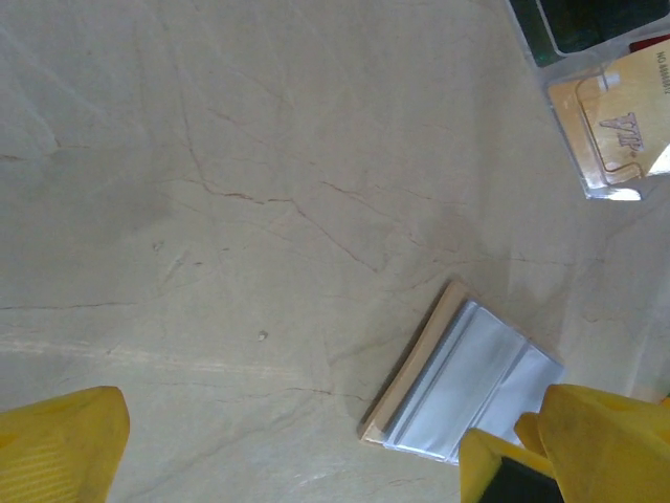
The dark card located at (597,22) sits 21cm from the gripper's fingertips.
The side-to-side move that centers the gripper on the yellow-gold credit card located at (628,115) is 16cm to the right.
The forward offset of the yellow-gold credit card located at (628,115) from the gripper's fingertips along the approach axis is 15cm.
The up/down offset of the yellow-gold credit card located at (628,115) from the tool axis, in the tool frame, is 4cm up.
